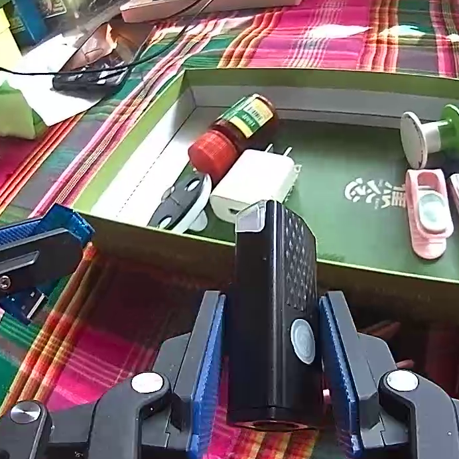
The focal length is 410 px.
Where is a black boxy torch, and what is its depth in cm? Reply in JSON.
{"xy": [274, 314], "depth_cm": 10.4}
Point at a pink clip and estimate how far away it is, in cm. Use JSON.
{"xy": [430, 217], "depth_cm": 17.8}
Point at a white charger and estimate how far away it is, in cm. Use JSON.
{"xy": [251, 181], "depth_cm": 21.6}
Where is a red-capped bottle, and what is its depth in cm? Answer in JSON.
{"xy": [234, 134], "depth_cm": 23.6}
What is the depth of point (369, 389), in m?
0.076
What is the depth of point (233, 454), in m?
0.142
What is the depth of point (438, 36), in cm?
33.7
